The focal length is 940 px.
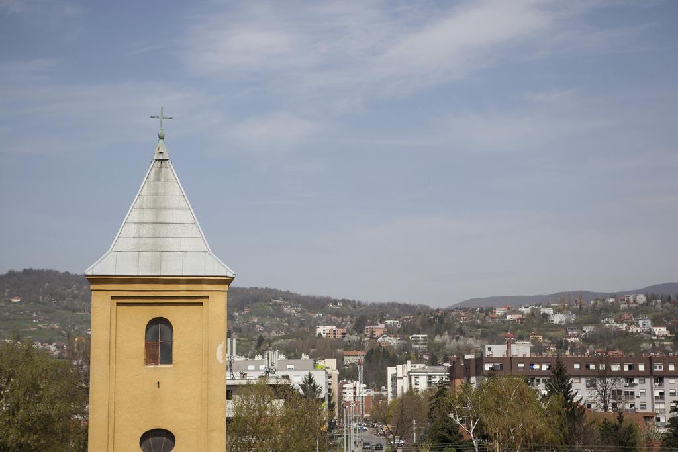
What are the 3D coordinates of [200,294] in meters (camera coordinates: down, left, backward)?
(1.38, 2.79, -19.02)

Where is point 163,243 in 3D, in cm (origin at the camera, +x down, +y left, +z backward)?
(35, 359, -1919)

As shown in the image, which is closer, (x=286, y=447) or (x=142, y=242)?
(x=142, y=242)

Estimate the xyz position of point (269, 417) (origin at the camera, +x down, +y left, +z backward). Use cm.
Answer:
(1255, 458, -6166)

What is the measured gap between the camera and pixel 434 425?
78.1 m

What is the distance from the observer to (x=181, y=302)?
19047mm

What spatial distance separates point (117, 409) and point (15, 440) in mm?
23617

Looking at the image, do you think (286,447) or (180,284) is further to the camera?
(286,447)

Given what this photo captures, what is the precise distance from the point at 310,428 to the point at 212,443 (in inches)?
1967

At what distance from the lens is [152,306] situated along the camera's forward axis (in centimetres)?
1905

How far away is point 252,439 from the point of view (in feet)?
198

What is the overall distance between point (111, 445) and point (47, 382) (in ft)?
89.7

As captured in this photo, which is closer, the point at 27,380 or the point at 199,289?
the point at 199,289

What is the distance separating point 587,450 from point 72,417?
3922cm

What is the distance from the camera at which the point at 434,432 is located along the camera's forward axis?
76312mm

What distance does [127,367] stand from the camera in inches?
736

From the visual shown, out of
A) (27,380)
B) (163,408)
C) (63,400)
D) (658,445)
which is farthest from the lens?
(658,445)

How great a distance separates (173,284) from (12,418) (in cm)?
2429

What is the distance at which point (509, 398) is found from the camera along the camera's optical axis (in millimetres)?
70500

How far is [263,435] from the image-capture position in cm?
6019

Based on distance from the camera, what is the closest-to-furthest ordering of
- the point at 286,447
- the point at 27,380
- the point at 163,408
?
the point at 163,408
the point at 27,380
the point at 286,447

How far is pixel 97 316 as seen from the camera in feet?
61.8

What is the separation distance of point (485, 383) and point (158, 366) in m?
58.2
